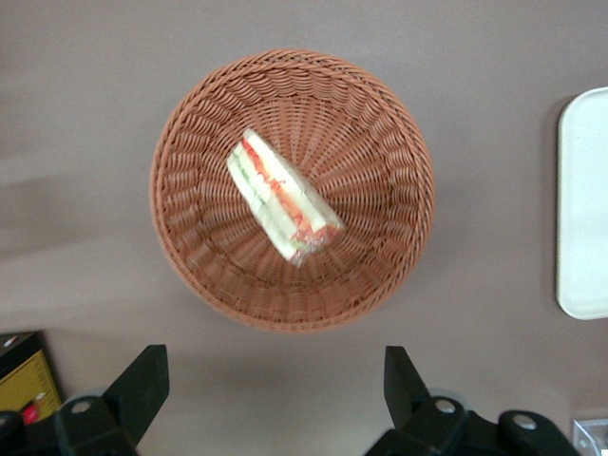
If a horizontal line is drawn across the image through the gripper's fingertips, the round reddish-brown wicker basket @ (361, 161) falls above it.
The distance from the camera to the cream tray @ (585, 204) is 41.8 centimetres.
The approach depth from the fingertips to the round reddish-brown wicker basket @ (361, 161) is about 25.9 centimetres.
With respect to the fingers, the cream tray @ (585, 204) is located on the right.
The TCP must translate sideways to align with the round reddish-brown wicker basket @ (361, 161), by 7.4 centimetres right.
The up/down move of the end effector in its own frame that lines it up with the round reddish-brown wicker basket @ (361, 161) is 8.9 centimetres up.
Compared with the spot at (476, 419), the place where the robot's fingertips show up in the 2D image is higher.
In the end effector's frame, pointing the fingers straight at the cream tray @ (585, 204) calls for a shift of 33.2 centimetres right and 4.1 centimetres up.
